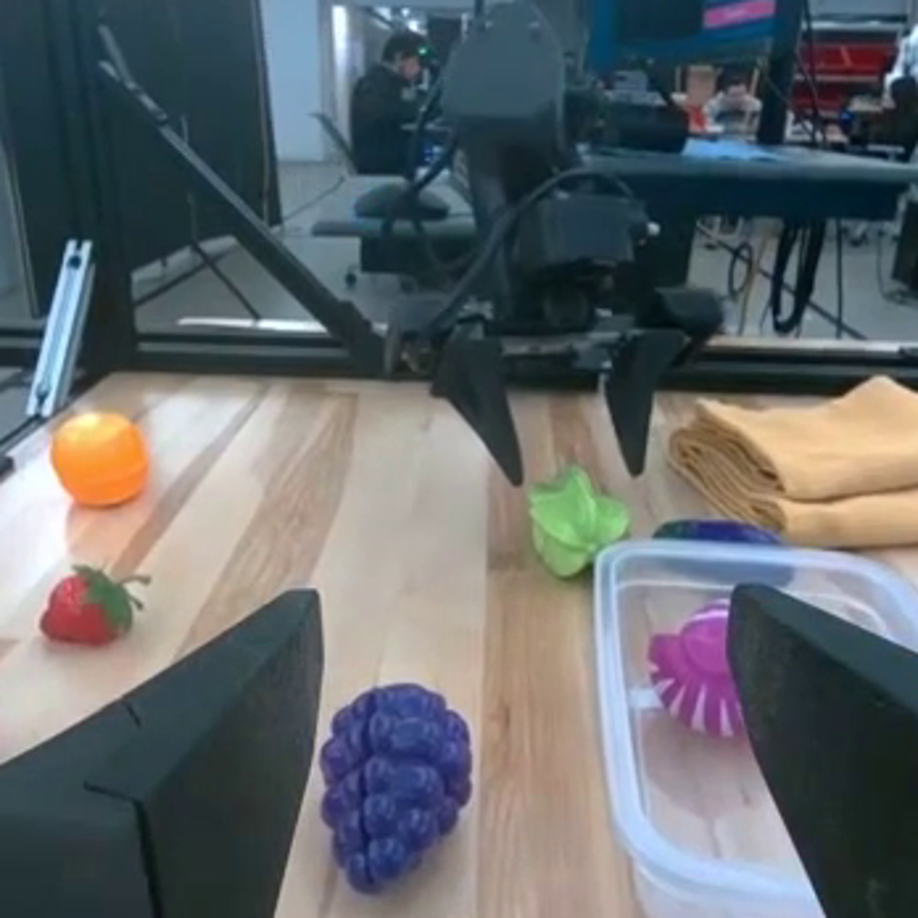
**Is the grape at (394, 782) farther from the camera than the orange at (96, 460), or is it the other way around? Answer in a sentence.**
Depth comparison of the grape at (394, 782) and the orange at (96, 460): the farther is the orange.

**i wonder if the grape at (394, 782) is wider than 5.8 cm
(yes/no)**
no

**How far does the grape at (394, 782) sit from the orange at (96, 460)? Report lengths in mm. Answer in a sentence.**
The distance from the orange at (96, 460) to the grape at (394, 782) is 308 mm.

